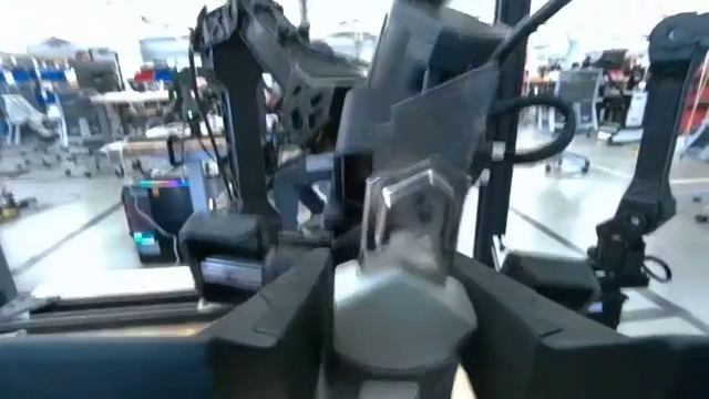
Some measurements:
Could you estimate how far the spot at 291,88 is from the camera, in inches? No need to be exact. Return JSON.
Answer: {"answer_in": 11}
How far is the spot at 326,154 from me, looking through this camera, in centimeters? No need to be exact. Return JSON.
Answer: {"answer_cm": 26}
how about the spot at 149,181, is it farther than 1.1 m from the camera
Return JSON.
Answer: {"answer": true}
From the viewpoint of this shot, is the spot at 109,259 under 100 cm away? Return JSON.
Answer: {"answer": false}
